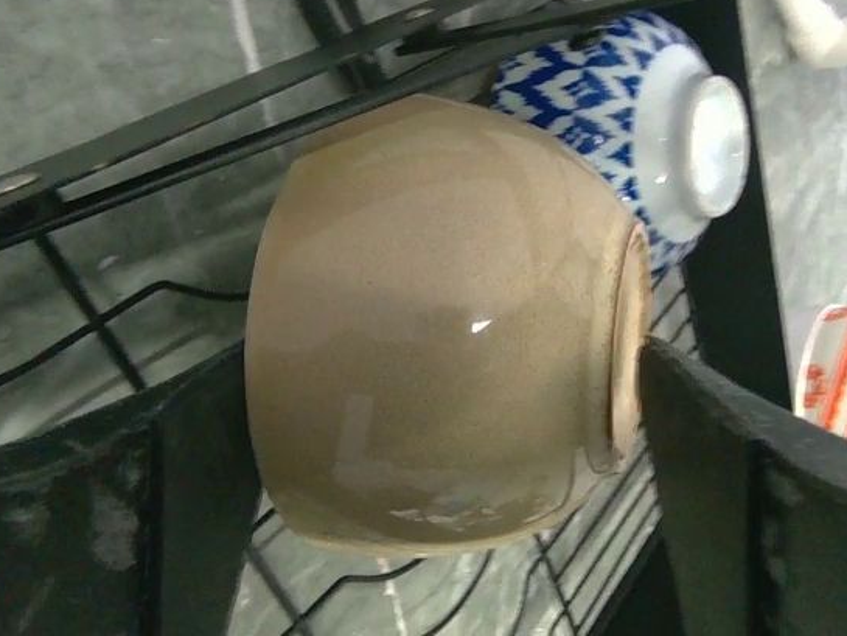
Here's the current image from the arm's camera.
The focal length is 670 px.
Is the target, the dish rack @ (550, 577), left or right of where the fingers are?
right

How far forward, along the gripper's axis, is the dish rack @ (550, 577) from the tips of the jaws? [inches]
about 0.3 inches

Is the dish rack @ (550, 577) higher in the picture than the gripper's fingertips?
no

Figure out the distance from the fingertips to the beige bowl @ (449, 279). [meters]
about 0.040 meters

